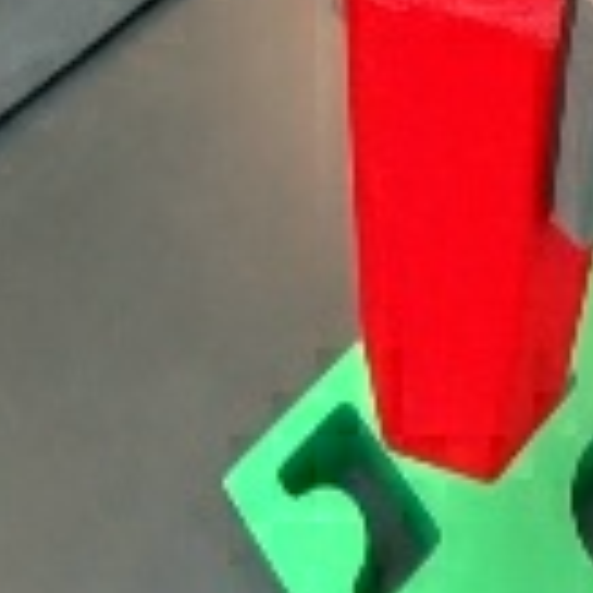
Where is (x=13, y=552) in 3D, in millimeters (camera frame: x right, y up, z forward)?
(-127, -88, 416)

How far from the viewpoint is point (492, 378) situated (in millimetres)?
156

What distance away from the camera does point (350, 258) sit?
1.475 ft

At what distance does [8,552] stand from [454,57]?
353 mm

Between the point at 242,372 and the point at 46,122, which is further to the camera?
the point at 46,122

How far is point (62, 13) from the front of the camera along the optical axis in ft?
1.723

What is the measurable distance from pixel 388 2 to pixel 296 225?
13.59 inches

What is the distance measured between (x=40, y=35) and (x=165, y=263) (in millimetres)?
141

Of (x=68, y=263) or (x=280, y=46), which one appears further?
(x=280, y=46)

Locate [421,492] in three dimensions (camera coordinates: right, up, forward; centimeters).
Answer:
(5.1, -5.9, 34.1)

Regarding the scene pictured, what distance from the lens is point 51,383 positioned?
0.448 metres

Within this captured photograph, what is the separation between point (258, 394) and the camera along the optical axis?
427 mm

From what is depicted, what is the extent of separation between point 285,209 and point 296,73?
0.073 m

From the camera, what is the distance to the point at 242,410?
0.425 metres

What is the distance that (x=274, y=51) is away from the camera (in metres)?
0.516

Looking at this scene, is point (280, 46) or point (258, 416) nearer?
point (258, 416)

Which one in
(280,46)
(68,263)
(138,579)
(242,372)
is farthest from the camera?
(280,46)

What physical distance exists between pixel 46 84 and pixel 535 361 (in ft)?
1.417

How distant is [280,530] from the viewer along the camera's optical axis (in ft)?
1.134

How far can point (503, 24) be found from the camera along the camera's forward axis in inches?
4.48

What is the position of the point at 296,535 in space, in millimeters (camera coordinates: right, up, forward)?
(1, -71, 344)

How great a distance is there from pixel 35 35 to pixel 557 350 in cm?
43.0

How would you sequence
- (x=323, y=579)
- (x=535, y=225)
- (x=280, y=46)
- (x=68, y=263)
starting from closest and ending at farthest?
(x=535, y=225) < (x=323, y=579) < (x=68, y=263) < (x=280, y=46)
